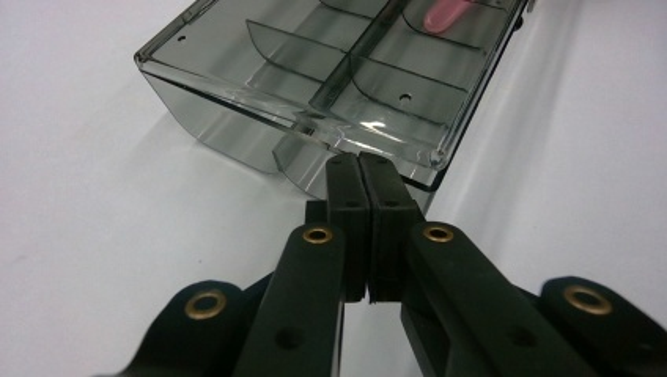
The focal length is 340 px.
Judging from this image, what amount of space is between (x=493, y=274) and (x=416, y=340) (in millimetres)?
25

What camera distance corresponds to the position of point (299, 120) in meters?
0.110

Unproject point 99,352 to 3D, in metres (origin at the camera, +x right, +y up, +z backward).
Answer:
(-0.085, -0.061, -0.124)

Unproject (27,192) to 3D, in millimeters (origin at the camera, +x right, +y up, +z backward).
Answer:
(-146, -2, -163)

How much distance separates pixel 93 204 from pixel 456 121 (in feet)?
0.527

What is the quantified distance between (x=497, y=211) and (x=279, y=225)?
0.092 metres

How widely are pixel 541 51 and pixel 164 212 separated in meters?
0.213

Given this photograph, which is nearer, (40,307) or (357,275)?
(357,275)

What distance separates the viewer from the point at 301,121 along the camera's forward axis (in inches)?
4.33

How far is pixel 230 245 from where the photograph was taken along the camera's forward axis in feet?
0.465

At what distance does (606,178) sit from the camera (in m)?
0.146

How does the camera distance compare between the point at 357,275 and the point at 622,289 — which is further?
the point at 622,289

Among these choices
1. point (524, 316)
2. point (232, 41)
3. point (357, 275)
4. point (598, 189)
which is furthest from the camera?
point (232, 41)

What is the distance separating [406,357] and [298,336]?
0.082 metres

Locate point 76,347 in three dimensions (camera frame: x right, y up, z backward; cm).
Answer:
(-9.5, -6.0, -12.6)

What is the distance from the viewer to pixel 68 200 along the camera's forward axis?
15.9 centimetres

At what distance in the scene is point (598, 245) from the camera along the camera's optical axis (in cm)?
13.2

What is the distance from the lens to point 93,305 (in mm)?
133

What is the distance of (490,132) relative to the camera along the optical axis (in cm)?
16.2

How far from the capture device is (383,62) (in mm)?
186

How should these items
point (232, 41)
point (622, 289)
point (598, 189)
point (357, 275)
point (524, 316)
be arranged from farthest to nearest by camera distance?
point (232, 41)
point (598, 189)
point (622, 289)
point (357, 275)
point (524, 316)

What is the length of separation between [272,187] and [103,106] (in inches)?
4.56

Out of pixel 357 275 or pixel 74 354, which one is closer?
pixel 357 275
